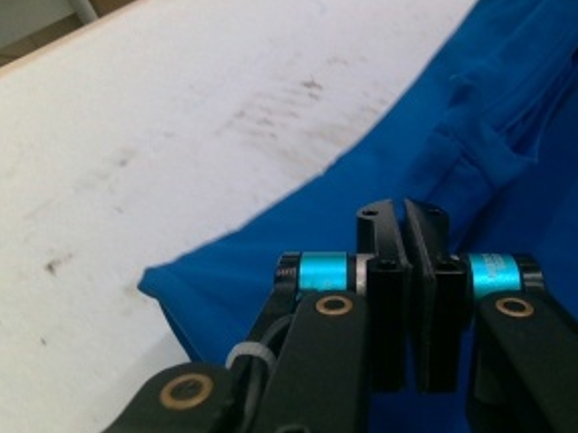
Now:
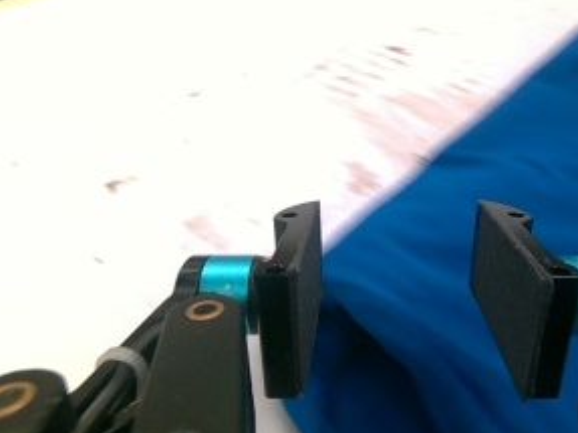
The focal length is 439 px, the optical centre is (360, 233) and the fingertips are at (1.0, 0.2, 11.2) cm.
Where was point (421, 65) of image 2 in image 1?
[335, 95]
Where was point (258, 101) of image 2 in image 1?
[185, 158]
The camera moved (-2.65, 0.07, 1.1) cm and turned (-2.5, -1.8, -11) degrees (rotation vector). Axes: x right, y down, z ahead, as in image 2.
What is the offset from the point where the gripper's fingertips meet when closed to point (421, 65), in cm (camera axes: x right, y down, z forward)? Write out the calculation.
In image 1: (335, 95)
Lens distortion: small
Without the rotation = (335, 95) rotated by (2.5, 1.8, 11) degrees = (377, 73)
Shift in x = 377 - 421 = -44 px
Pixels from centre = 377 - 360 = 17 px
Depth = (focal length · move right - pixels from centre · move ahead) / shift = (439 · (-2.65) - 17 · 1.1) / (-44) = (-1163.35 - 18.7) / (-44) = -1182.05 / (-44) = 26.9 cm
Right of the camera = (x - centre x) · depth / focal length = (421 - 360) · 26.9 / 439 = 3.7 cm
Down from the camera = (y - centre y) · depth / focal length = (65 - 233) · 26.9 / 439 = -10.3 cm
From the fingertips = (right, down, depth) - fingertips = (3.7, -10.3, 26.9) - (1.0, 0.2, 11.2) = (2.7, -10.5, 15.7) cm
Between the fingers? no
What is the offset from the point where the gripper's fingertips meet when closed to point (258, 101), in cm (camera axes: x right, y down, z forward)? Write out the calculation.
In image 1: (185, 158)
Lens distortion: small
Without the rotation = (185, 158) rotated by (2.5, 1.8, 11) degrees = (218, 108)
Shift in x = 218 - 258 = -40 px
Pixels from centre = 218 - 360 = -142 px
Depth = (focal length · move right - pixels from centre · move ahead) / shift = (439 · (-2.65) - (-142) · 1.1) / (-40) = (-1163.35 - (-156.2)) / (-40) = -1007.15 / (-40) = 25.2 cm
Right of the camera = (x - centre x) · depth / focal length = (258 - 360) · 25.2 / 439 = -5.9 cm
Down from the camera = (y - centre y) · depth / focal length = (101 - 233) · 25.2 / 439 = -7.6 cm
From the fingertips = (right, down, depth) - fingertips = (-5.9, -7.6, 25.2) - (1.0, 0.2, 11.2) = (-6.9, -7.8, 14.0) cm
Between the fingers? no
